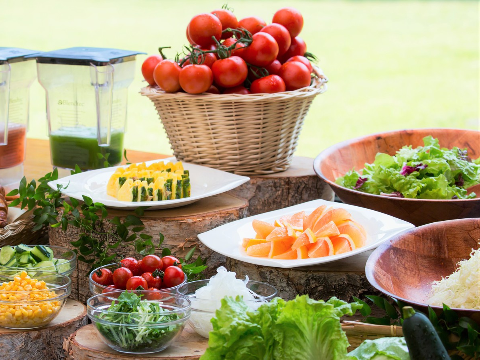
What's the z-distance of the tree stump stand at [164, 224] from the camera? Give it in feet. -> 5.6 ft
Estimate the actual length of the tree stump stand at [164, 224]. Give it in feet. -> 1.1 ft
Where along the depth axis is the white square plate at [244, 228], counting from the camera? Give it in feet. -> 5.5 ft
